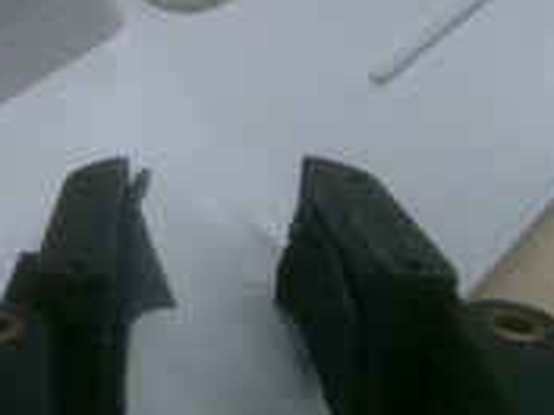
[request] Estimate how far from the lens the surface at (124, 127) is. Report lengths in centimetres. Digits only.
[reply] 12.8
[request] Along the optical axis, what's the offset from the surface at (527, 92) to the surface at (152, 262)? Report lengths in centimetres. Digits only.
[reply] -3.2
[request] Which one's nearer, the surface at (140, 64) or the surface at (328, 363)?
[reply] surface at (328, 363)
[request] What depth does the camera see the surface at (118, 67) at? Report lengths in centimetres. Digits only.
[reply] 13.6
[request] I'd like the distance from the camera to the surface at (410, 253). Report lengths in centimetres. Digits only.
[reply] 7.8
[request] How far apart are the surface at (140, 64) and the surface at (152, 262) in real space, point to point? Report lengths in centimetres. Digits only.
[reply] 4.6
